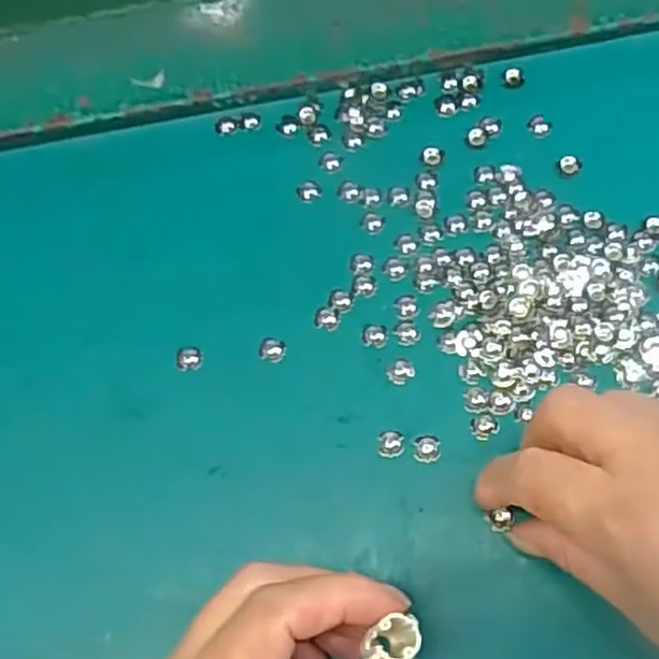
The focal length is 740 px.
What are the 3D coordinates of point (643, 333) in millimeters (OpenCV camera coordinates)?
(122, 1, 277)

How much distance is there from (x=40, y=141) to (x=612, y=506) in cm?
28.0

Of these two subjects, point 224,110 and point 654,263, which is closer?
point 654,263

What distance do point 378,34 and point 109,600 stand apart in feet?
0.843

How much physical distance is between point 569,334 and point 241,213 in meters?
0.145

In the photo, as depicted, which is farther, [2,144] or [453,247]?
[2,144]

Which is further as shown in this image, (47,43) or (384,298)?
(47,43)

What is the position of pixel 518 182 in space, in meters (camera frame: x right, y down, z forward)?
(0.080, -0.061, 0.313)

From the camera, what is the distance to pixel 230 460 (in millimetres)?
285

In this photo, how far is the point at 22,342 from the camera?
12.32 inches

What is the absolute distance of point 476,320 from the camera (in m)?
0.290

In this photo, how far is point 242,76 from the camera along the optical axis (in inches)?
13.35

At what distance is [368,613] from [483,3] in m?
0.265

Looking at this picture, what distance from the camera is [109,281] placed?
1.056ft

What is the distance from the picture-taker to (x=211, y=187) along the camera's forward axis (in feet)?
1.102

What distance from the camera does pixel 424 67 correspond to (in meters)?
0.337

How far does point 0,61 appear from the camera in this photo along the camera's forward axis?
1.177 ft

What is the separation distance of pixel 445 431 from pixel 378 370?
1.42 inches

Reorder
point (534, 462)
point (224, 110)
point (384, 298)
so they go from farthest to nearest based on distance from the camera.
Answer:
1. point (224, 110)
2. point (384, 298)
3. point (534, 462)

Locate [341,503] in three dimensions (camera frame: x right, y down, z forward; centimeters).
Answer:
(0.4, 6.5, 27.1)

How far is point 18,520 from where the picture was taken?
289mm

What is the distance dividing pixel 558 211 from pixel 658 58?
8.6cm

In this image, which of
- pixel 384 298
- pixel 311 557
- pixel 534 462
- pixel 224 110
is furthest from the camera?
pixel 224 110
